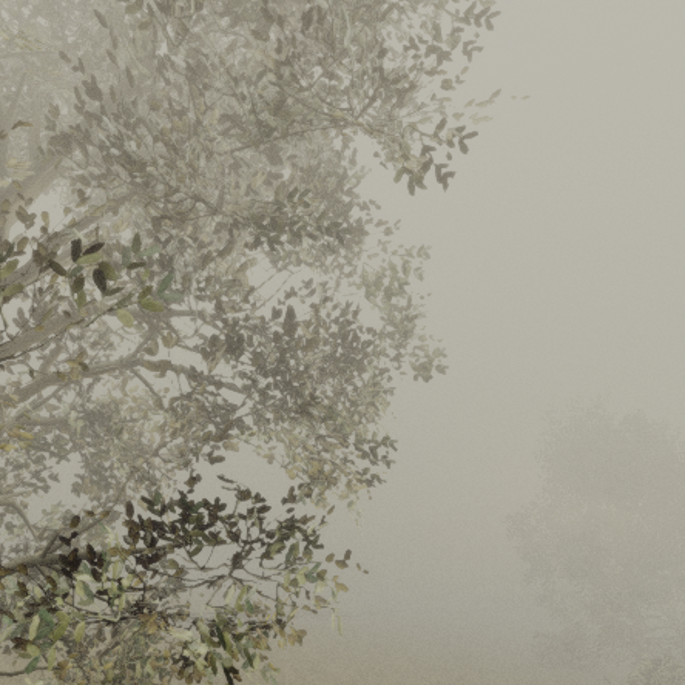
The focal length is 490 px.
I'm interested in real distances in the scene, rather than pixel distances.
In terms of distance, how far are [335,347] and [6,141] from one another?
263 inches

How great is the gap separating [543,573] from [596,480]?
9507 millimetres

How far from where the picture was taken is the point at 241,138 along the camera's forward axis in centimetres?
636

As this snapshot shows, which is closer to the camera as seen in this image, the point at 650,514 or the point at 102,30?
the point at 102,30

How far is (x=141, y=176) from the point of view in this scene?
5823 millimetres

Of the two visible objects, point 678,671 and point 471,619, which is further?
point 471,619

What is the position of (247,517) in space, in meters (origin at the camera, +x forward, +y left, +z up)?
(5.75, 1.15, -2.07)

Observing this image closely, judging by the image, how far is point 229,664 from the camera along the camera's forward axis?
15.7ft

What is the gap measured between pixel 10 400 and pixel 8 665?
1389cm

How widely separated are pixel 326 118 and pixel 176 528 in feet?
19.1

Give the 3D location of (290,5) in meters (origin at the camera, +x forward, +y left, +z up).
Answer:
(8.90, 0.98, 6.10)

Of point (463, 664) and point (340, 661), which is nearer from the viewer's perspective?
point (340, 661)

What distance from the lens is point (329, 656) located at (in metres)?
28.5

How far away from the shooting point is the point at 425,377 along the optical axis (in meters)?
10.4

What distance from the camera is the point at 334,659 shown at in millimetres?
26677

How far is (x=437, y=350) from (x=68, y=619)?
7.81 meters

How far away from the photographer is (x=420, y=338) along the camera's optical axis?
10766 millimetres

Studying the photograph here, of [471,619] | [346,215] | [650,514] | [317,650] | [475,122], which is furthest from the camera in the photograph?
[471,619]

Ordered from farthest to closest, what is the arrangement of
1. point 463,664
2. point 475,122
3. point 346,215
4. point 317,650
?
point 463,664
point 317,650
point 346,215
point 475,122

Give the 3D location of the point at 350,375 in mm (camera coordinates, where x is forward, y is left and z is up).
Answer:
(9385, -112, -633)
